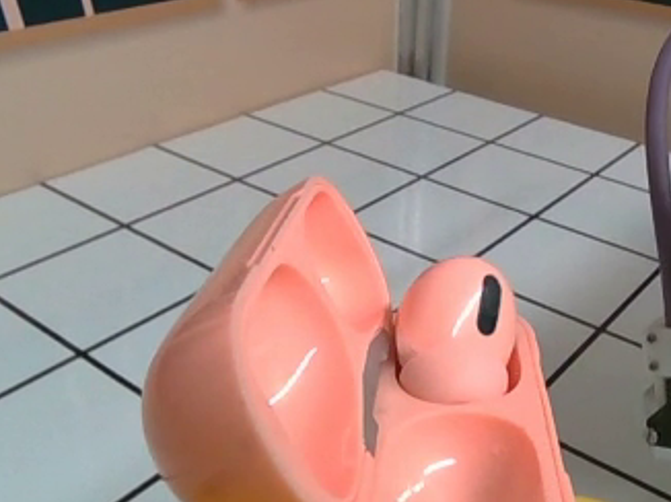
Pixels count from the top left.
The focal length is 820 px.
Q1. Which should a helper touch first if told to work through the objects from left to right in this photo, the seated earbud located at <449, 332> or the lid?
A) the seated earbud B) the lid
A1. B) the lid

Q2. Which direction, left or right, would the seated earbud located at <449, 332> need to go to end up on the other side of the lid as seen by the camera?
A) left B) right
A2. A) left

Q3. If the rule is 'grab the seated earbud located at <449, 332> unless it is closer to the camera than the lid', should the seated earbud located at <449, 332> be grabbed?
A) yes B) no
A3. A) yes

Q4. Is it true that the seated earbud located at <449, 332> is closer to the camera than the lid?
A) no B) yes
A4. A) no

